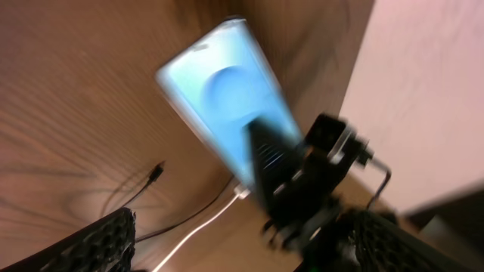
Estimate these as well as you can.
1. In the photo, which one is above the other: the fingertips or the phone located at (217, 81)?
the phone located at (217, 81)
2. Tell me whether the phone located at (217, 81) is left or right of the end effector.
left
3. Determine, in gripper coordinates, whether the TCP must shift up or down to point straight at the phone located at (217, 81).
up
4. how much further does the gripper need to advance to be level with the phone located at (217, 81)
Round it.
about 11 centimetres
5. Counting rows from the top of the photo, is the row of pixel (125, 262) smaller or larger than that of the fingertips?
larger
